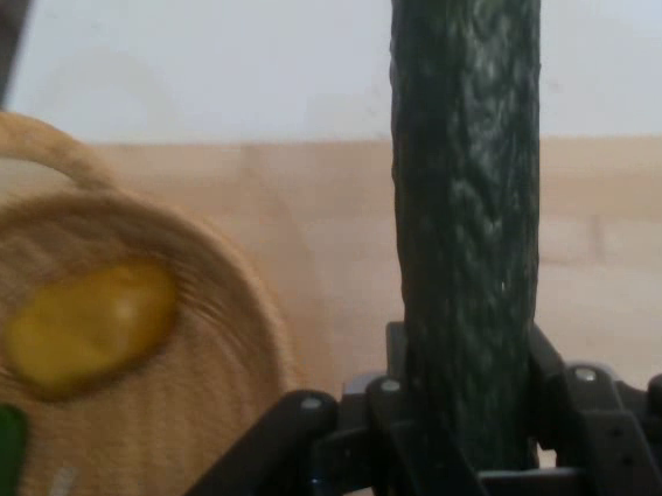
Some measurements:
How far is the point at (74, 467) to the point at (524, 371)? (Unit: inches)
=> 11.5
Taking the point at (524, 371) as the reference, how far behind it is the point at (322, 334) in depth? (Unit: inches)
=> 8.7
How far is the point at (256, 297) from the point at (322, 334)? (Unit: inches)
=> 2.6
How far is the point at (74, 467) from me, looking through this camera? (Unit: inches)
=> 14.6
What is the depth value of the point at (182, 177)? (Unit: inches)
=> 16.4
